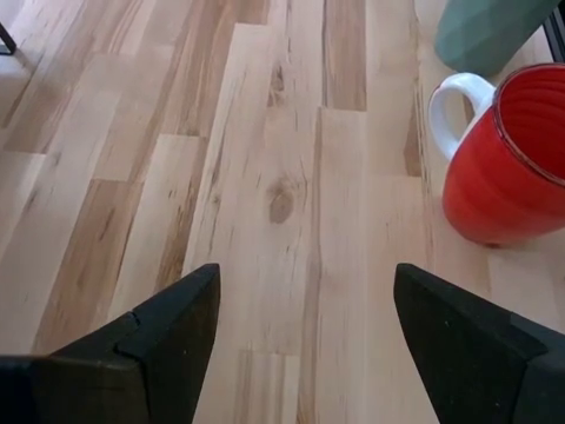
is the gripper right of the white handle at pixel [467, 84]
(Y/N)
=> N
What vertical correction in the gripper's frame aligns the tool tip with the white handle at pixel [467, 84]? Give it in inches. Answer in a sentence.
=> The up/down offset of the white handle at pixel [467, 84] from the tool axis, in gripper coordinates, is 2.0 in up.
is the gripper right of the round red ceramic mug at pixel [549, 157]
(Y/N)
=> N
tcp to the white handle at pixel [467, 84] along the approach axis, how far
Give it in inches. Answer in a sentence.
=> The approach depth from the fingertips to the white handle at pixel [467, 84] is about 6.1 in.
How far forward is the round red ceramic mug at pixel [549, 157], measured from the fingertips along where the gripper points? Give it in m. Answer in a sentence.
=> Only counting the approach direction, the round red ceramic mug at pixel [549, 157] is forward of the fingertip plane by 0.161 m.
